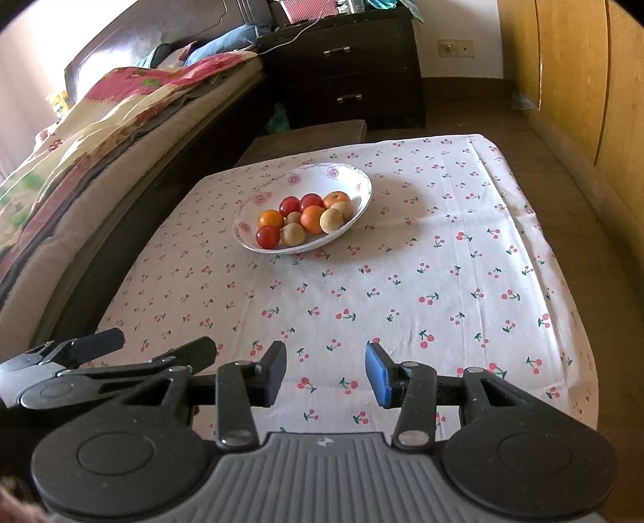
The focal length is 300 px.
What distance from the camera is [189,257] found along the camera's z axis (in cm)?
41.6

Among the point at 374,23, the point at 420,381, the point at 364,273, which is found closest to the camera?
the point at 420,381

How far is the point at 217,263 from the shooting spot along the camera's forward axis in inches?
15.40

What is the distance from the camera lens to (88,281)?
377 millimetres

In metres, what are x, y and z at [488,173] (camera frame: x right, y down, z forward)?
(0.235, -0.150, 0.362)

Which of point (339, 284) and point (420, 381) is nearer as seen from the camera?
point (420, 381)

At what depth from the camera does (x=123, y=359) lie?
317mm

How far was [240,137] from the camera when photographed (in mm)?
822

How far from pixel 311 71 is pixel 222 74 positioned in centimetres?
36.0

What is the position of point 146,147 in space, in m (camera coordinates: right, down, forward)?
(-0.361, -0.268, 0.489)

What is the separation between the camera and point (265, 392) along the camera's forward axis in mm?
91

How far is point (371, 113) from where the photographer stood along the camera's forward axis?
40.30 inches

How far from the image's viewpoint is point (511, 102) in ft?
3.40

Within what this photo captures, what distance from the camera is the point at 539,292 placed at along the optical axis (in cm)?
23.3

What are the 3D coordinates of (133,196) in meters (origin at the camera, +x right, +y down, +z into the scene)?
(-0.373, -0.163, 0.486)

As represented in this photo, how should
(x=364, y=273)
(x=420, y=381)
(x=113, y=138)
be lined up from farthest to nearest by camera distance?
(x=113, y=138)
(x=364, y=273)
(x=420, y=381)

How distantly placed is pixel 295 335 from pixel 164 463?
24.6 centimetres

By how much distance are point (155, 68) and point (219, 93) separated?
2.377 feet

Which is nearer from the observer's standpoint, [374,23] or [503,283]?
[503,283]

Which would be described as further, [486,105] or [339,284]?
[486,105]

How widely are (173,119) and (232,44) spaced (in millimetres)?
629

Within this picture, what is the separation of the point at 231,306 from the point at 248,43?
1.09 m
